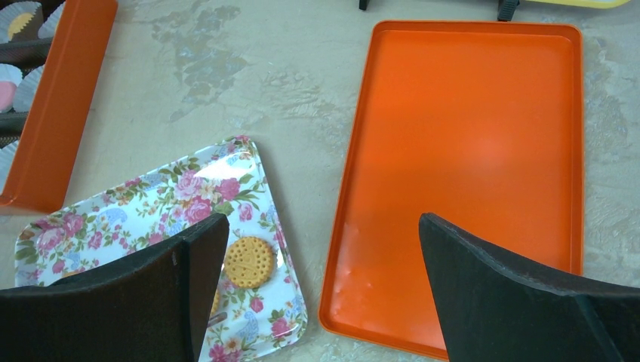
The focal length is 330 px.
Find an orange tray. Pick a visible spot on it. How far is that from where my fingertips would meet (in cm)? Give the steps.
Where the fingertips would meet: at (322, 220), depth ≈ 15.0 cm
Orange tray: at (467, 146), depth ≈ 31.0 cm
Ahead = object depth - fingertip depth = 31.0 - 15.0 = 16.0 cm
Right of the fingertips ≈ 13.6 cm
Down from the fingertips ≈ -5.3 cm
Straight-line distance = √(ahead² + right² + down²) = √(16.0² + 13.6² + (-5.3)²) = 21.7 cm
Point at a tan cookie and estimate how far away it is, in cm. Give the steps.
Position in the image: (250, 256)
Opposite edges: (249, 237), (249, 288)
Span in the image = 288 - 237 = 51 px
True span ≈ 4.7 cm
Distance = focal length × true span / span in the image = 330 × 4.7 / 51 = 30.4 cm
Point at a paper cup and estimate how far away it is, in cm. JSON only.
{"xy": [25, 19], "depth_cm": 45.9}
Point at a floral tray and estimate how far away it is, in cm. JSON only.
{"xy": [125, 219], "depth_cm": 35.7}
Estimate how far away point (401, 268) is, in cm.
29.2
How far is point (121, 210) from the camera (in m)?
0.362
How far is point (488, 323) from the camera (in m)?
0.087
